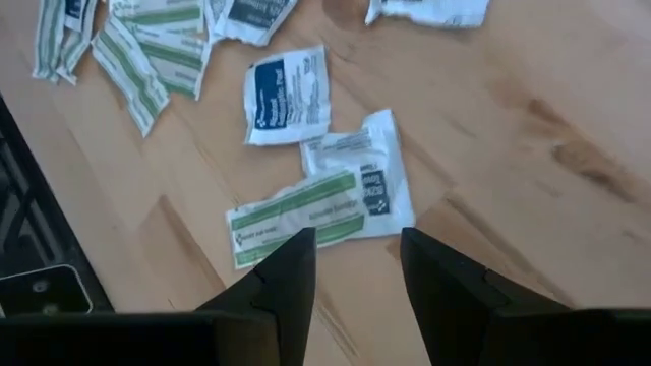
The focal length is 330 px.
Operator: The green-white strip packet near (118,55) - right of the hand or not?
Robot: No.
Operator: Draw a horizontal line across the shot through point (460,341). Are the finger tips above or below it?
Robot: In the shot, the finger tips are above point (460,341).
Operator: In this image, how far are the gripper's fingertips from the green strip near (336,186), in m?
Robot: It's 0.054 m.
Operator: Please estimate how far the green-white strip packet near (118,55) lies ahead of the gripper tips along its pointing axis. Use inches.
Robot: 5.8 in in the pointing direction.
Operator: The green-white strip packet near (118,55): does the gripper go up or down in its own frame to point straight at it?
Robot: It's up in the gripper's frame.
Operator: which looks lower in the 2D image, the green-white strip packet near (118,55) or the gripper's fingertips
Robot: The gripper's fingertips are lower in the 2D image.
